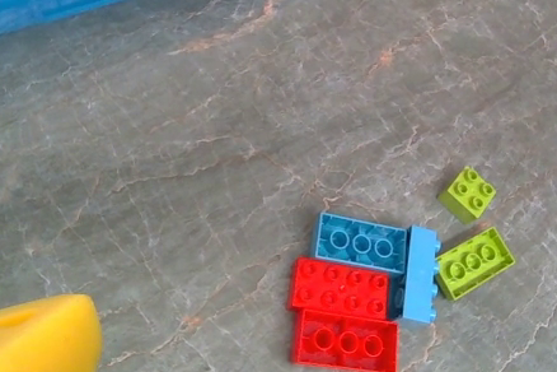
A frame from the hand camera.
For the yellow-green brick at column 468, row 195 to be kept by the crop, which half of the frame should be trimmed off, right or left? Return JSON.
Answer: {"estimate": "left"}
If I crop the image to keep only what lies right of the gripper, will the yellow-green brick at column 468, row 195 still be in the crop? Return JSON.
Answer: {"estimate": "yes"}
